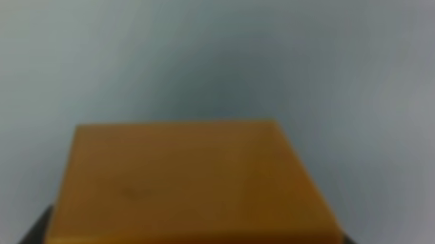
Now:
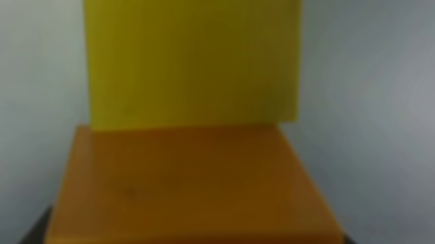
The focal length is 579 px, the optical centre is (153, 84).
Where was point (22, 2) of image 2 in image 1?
out of view
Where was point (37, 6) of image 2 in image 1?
out of view
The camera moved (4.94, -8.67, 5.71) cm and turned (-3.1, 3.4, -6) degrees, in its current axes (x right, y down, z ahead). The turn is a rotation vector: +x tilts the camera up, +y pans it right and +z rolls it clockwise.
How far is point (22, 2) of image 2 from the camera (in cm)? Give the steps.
Match in image 1: out of view, so can't triangulate
Depth: about 14.3 cm
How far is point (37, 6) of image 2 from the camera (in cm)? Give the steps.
Match in image 1: out of view, so can't triangulate
Depth: about 14.4 cm
